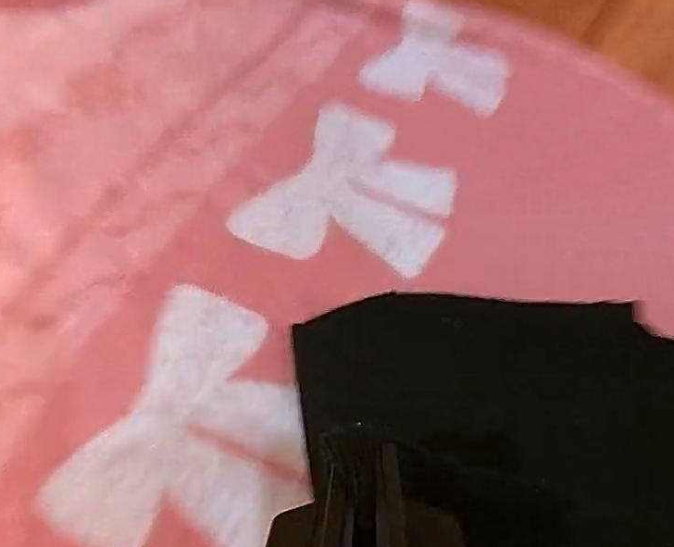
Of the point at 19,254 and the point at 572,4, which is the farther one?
the point at 572,4

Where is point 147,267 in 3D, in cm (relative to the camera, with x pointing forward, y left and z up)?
(24.0, 8.2, 0.4)

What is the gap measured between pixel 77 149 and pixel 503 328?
9.03 inches

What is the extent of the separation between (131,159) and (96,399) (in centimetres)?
12.8

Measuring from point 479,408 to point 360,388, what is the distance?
0.05 meters

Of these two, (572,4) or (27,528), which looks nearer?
(27,528)

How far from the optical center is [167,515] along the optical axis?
0.18 m

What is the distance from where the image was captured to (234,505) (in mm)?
189

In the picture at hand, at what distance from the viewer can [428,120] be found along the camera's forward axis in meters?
0.33

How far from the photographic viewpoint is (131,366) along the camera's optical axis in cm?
21.3

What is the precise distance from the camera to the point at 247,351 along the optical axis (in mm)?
226

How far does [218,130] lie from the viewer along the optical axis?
29.5cm

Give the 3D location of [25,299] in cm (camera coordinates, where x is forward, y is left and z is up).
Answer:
(21.9, 13.4, -0.9)

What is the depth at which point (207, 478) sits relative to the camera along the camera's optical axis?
19.3 centimetres

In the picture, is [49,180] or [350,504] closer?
[350,504]

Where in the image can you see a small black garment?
[598,445]

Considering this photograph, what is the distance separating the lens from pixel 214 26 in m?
0.34

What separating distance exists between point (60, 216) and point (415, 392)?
0.590 feet
